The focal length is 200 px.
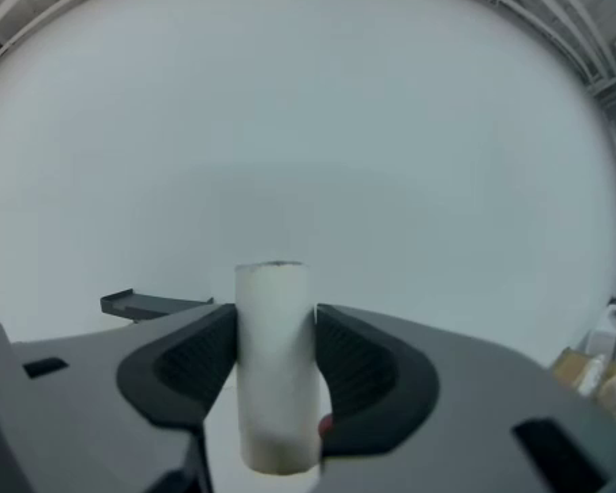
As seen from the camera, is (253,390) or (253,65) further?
(253,65)

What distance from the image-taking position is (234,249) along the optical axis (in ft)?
1.092

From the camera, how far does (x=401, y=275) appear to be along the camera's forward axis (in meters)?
0.375

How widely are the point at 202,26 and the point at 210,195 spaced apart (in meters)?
0.508

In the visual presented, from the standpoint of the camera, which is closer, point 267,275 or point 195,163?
point 267,275

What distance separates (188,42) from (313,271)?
0.632 meters

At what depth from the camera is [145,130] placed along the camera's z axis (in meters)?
0.297

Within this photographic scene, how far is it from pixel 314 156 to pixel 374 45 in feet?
1.271

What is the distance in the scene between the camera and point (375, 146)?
1.193ft

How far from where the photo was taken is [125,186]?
297mm

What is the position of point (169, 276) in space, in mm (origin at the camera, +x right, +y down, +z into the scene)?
(-241, 64, 317)

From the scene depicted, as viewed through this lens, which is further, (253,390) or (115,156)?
(115,156)

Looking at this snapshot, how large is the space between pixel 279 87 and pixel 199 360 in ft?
1.495

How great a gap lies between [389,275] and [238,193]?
1.005 ft

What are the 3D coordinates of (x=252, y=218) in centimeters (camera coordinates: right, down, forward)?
(-9.4, -4.6, 33.5)

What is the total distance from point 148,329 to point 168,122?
430 mm

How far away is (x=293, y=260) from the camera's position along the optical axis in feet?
1.135

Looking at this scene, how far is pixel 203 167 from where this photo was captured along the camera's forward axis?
0.319 meters

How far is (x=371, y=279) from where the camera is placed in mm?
366

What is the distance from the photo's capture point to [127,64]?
0.273m

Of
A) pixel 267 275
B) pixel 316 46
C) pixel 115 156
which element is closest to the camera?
pixel 267 275

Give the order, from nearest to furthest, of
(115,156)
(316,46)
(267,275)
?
(267,275), (115,156), (316,46)

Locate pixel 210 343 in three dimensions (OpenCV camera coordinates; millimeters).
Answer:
(-43, 46, 86)
